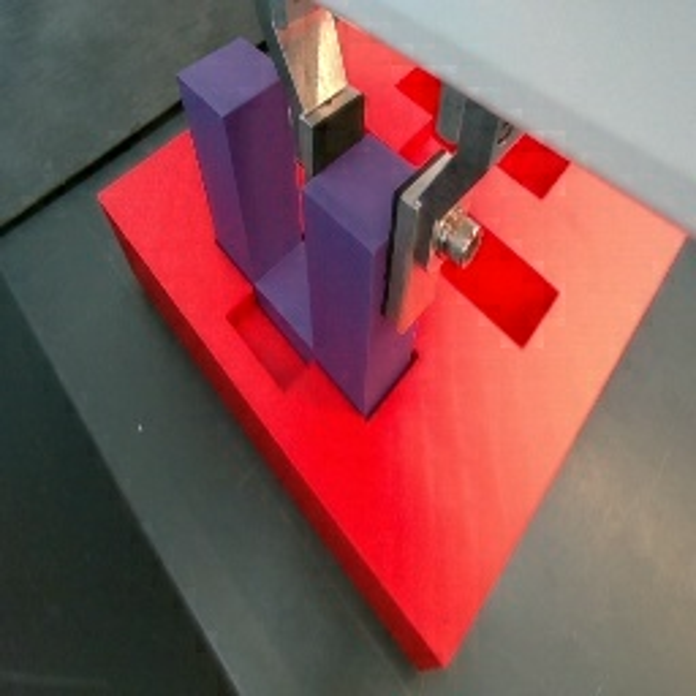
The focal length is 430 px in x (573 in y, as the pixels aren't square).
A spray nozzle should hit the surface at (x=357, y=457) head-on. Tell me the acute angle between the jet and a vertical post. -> 0 degrees
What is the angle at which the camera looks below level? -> 58 degrees
